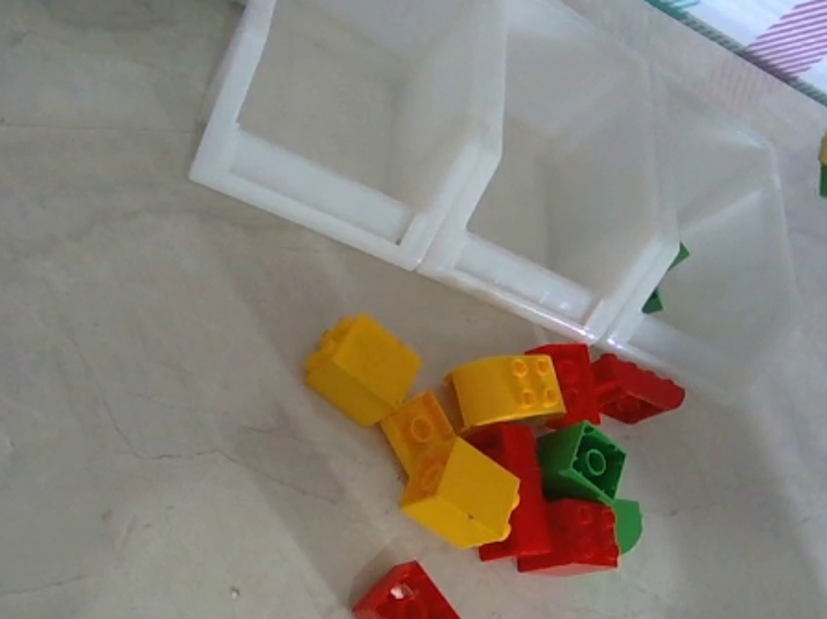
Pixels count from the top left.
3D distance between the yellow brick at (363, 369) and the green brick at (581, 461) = 12.7 cm
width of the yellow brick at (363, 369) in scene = 4.6 cm
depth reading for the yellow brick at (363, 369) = 32.7 cm
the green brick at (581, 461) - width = 4.4 cm
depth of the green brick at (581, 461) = 36.7 cm
